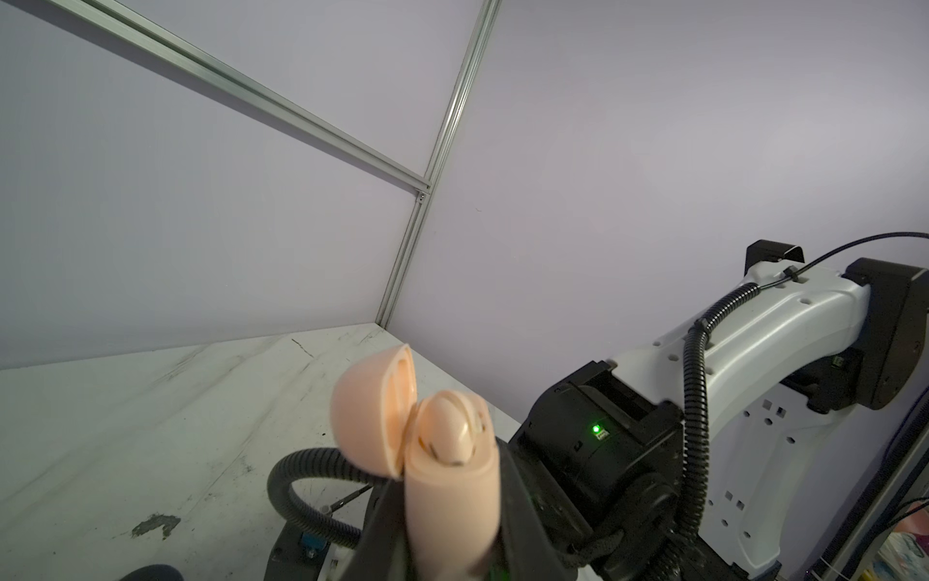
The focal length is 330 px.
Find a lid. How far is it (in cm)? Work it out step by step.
Position in the image: (374, 407)
Endpoints: (331, 396), (409, 414)
Span in the image = √((409 - 331)² + (414 - 396)²) = 80 px
Actual span ≈ 1.9 cm
Distance = focal length · actual span / span in the image = 330 · 1.9 / 80 = 7.8 cm
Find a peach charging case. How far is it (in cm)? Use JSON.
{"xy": [453, 493], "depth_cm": 6.6}
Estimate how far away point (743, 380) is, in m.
0.209
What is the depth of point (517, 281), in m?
0.817
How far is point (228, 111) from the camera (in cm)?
46.6
